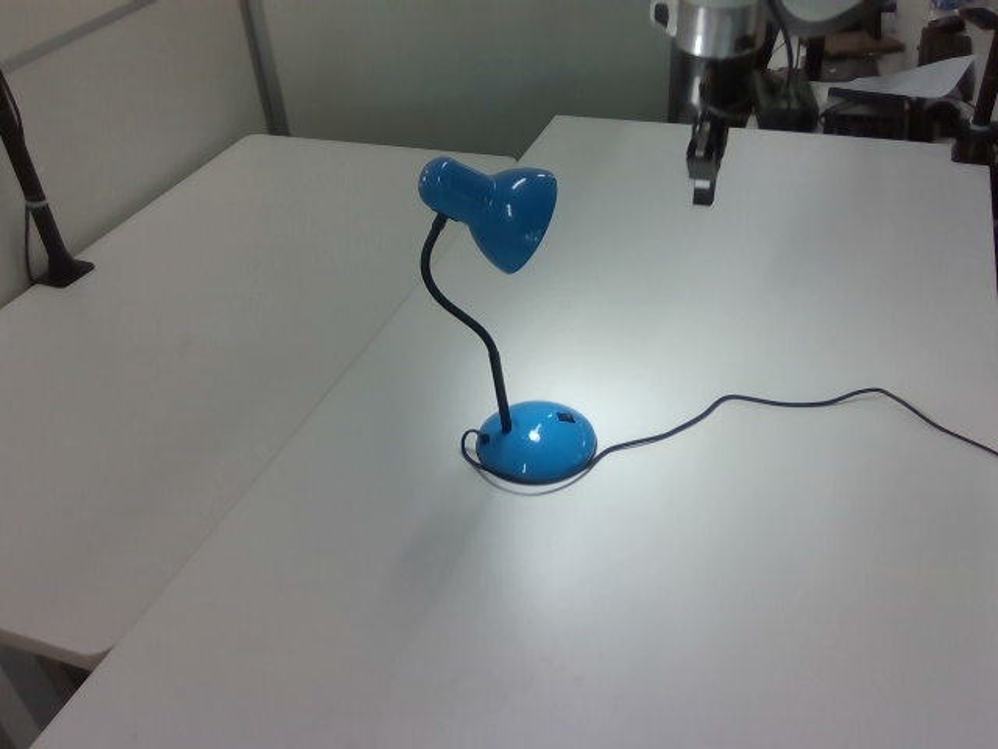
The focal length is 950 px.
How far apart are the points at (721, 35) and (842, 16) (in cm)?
14.2
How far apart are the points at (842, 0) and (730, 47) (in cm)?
15.0
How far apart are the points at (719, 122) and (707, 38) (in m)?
0.10
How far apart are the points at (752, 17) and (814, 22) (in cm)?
11.6
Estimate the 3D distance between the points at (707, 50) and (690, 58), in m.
0.04
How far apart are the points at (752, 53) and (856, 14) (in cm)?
17.4
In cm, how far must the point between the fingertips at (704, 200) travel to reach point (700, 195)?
1.8
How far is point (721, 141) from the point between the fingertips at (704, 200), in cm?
8.7
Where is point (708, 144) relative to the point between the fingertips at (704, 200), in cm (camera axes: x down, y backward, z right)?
-4.5, 7.6, -1.2
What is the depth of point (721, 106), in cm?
96.9
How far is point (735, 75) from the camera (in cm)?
94.9
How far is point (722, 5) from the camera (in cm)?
89.9
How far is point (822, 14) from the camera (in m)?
0.80
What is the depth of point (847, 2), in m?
0.79
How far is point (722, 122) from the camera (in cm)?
99.9
